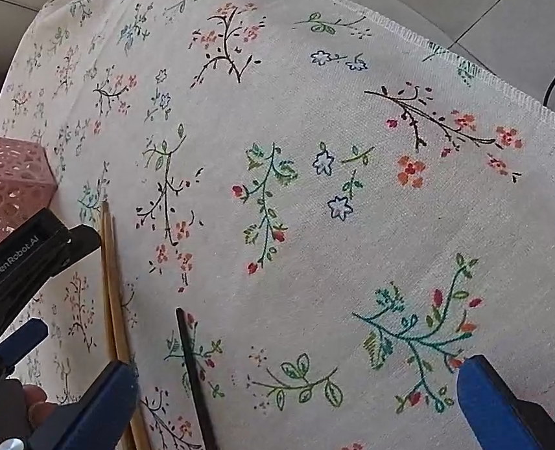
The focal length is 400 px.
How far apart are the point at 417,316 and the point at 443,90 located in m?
0.088

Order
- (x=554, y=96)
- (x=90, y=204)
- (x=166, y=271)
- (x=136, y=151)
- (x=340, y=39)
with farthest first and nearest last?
(x=554, y=96) > (x=90, y=204) > (x=136, y=151) > (x=166, y=271) > (x=340, y=39)

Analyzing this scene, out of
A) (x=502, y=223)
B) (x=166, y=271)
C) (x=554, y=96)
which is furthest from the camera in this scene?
(x=554, y=96)

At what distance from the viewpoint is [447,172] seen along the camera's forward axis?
12.2cm

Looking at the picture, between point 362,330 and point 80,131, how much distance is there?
9.93 inches

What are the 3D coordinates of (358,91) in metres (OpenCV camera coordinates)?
(0.030, -0.051, 0.144)

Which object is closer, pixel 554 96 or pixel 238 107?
pixel 238 107

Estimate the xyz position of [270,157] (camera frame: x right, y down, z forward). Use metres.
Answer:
(-0.003, -0.028, 0.165)

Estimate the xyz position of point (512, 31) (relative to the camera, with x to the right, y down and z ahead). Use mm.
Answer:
(242, -209, 331)

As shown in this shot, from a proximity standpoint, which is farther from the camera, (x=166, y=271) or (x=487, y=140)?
(x=166, y=271)

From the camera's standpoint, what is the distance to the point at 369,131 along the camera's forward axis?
138 mm

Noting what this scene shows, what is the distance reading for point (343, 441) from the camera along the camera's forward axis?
136 millimetres

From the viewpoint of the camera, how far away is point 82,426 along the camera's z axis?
76 mm

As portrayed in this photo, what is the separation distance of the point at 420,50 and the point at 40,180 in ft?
0.925

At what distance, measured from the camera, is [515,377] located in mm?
103

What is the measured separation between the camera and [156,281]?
0.203m

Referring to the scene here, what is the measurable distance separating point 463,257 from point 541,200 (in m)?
0.034

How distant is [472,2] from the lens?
1.168ft

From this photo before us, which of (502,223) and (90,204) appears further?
(90,204)

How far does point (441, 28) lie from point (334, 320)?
0.382 metres

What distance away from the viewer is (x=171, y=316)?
0.196m

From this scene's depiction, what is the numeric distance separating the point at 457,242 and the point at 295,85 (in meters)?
0.090

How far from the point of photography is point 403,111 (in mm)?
135
